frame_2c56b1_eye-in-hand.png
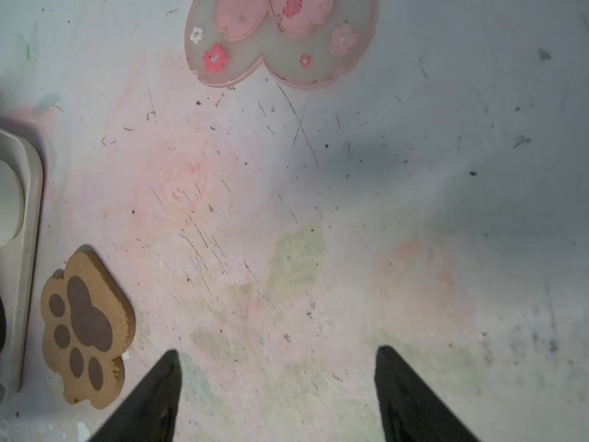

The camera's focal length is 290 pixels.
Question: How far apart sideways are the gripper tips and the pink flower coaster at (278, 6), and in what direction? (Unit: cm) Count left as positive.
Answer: -0.3

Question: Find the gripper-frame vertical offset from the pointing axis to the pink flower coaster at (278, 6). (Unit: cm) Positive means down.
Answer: -10.5

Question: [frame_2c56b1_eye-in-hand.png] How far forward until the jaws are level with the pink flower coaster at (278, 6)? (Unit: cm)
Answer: 13.5

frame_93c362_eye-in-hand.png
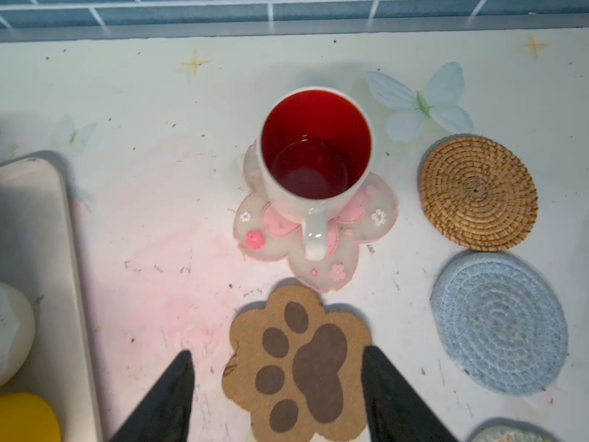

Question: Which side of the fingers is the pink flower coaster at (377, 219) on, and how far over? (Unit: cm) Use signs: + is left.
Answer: -10.1

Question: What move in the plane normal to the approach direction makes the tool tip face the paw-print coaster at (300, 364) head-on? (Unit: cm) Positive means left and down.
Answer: -2.4, 14.1

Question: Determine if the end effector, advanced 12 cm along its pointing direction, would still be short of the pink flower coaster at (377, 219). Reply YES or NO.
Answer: YES.

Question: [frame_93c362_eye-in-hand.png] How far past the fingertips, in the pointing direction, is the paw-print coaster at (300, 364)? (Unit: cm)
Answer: 9.7

